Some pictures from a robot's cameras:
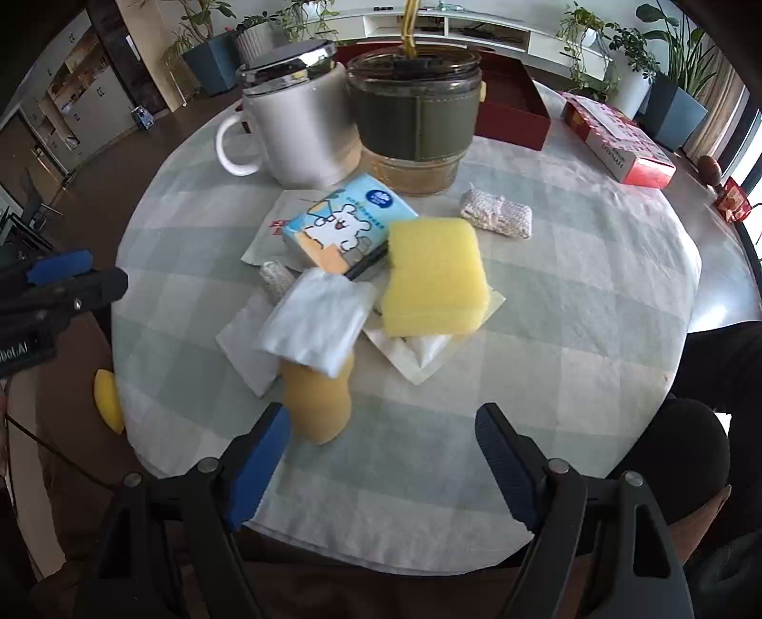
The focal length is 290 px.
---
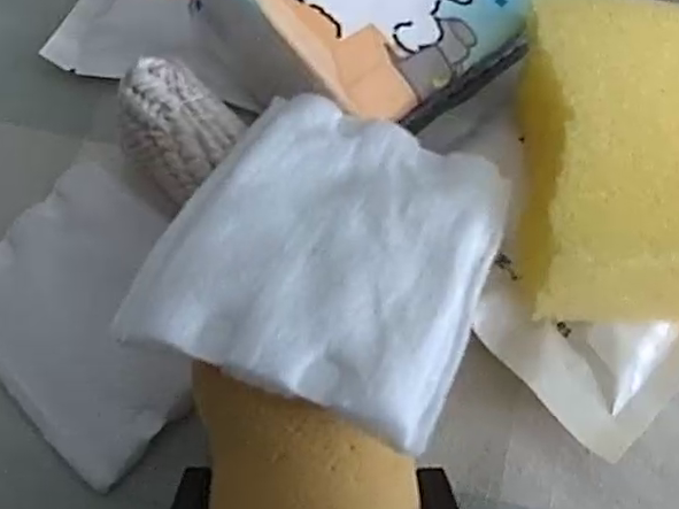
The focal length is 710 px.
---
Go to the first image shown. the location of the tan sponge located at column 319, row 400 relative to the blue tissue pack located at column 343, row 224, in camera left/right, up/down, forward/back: 6 millimeters to the left, 98 millimeters down and 37 millimeters back
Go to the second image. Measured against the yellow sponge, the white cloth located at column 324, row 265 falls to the left in the image.
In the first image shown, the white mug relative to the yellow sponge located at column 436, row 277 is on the left.
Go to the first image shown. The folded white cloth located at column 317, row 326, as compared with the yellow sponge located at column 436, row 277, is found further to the left in the image.
